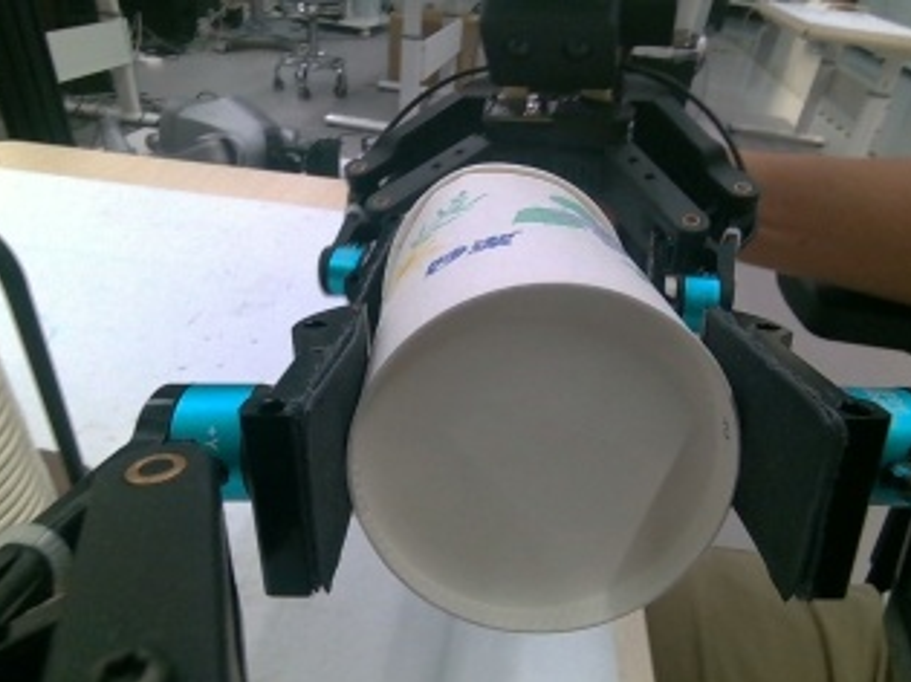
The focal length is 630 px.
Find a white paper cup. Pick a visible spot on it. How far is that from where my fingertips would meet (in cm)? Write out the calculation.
Where the fingertips would meet: at (530, 388), depth ≈ 11.4 cm
White paper cup: at (542, 432), depth ≈ 8.5 cm
Ahead = object depth - fingertip depth = 8.5 - 11.4 = -2.9 cm
Right of the fingertips ≈ -0.1 cm
Down from the fingertips ≈ 0.4 cm
Straight-line distance = sqrt(ahead^2 + right^2 + down^2) = sqrt((-2.9)^2 + (-0.1)^2 + 0.4^2) = 2.9 cm
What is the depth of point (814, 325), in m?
0.355
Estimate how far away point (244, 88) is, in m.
3.057
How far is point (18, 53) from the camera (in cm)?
113.1
